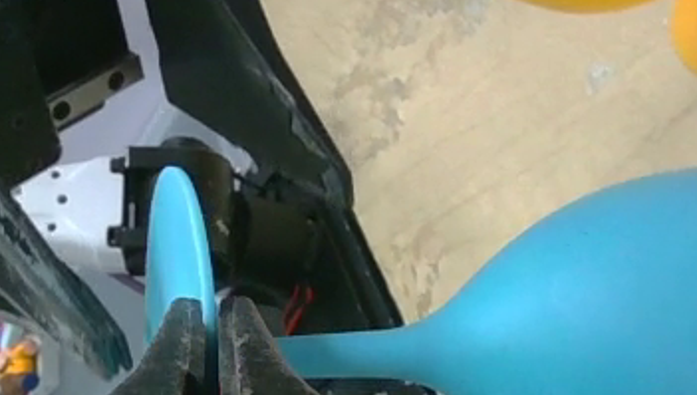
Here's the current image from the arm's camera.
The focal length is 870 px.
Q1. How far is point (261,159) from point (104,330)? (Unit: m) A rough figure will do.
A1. 0.07m

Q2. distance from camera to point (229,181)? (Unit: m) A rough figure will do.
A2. 0.55m

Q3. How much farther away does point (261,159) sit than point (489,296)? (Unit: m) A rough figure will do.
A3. 0.05m

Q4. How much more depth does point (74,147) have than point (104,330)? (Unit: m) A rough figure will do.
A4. 0.70m

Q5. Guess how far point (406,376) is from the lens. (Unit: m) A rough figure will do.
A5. 0.18m

